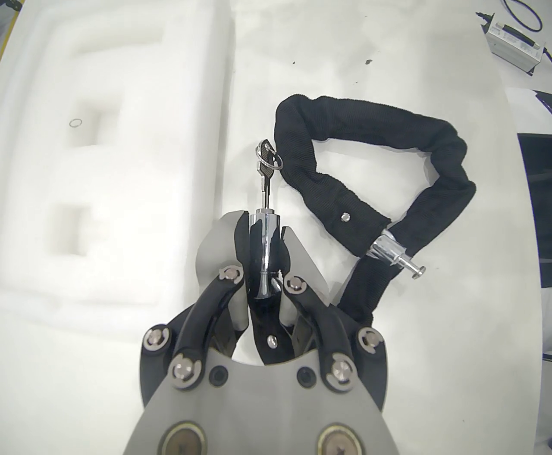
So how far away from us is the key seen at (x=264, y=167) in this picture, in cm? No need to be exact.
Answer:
12cm.
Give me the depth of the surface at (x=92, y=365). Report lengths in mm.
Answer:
169mm.
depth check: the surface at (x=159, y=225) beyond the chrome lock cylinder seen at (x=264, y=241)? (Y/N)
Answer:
Y.
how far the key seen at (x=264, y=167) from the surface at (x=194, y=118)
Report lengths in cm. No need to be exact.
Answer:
7cm.
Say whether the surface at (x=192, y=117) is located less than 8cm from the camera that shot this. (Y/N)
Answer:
N.
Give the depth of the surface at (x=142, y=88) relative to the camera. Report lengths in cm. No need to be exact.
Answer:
16cm.
